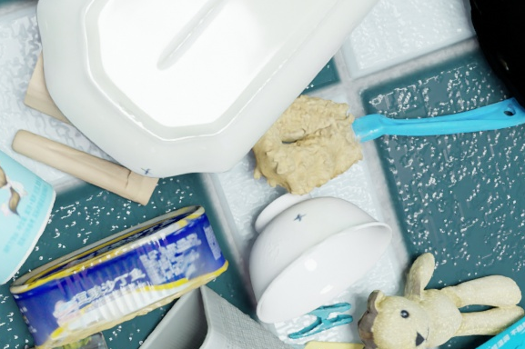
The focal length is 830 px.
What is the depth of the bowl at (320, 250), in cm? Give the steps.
Edge pixels: (252, 245), (389, 245)
Actual size ≈ 10.2 cm
Size in the image = 389 - 252 = 137 px
Depth = focal length × actual size / size in the image = 830 × 10.2 / 137 = 61.8 cm
